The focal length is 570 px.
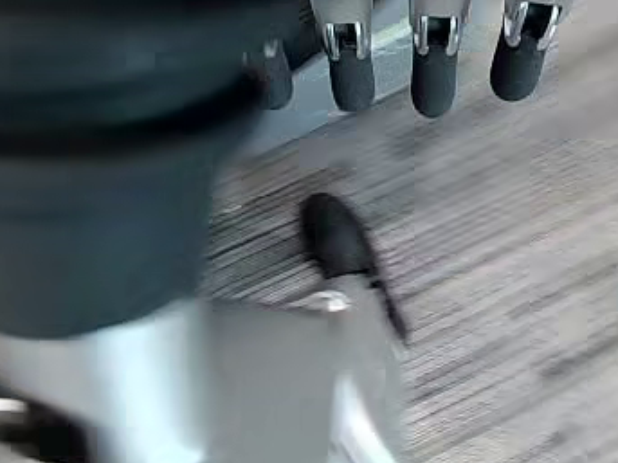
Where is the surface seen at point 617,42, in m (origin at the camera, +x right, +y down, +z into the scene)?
(0.351, -0.217, 0.617)

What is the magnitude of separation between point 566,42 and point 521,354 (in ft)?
1.171

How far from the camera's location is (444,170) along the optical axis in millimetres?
617

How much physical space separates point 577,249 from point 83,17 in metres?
0.607

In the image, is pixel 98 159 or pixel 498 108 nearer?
pixel 98 159

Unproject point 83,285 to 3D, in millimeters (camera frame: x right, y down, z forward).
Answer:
(-40, 10, 108)

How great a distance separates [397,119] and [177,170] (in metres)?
0.562

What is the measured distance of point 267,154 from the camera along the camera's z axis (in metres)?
0.642

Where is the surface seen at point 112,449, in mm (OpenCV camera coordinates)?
(-41, 46, 126)

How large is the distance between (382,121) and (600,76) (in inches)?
9.98

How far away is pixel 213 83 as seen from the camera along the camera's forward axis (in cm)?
9.2

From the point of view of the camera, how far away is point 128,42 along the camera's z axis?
0.262 feet

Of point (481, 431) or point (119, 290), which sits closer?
point (119, 290)

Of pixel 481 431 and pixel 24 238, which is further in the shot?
pixel 481 431

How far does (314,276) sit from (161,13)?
21.29 inches

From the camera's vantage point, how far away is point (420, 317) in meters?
0.597

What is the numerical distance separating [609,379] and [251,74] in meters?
0.604

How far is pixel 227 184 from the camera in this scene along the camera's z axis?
0.642 metres

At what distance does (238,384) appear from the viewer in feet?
0.523

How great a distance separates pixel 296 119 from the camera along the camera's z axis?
1.948 feet

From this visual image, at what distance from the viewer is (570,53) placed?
0.622 metres
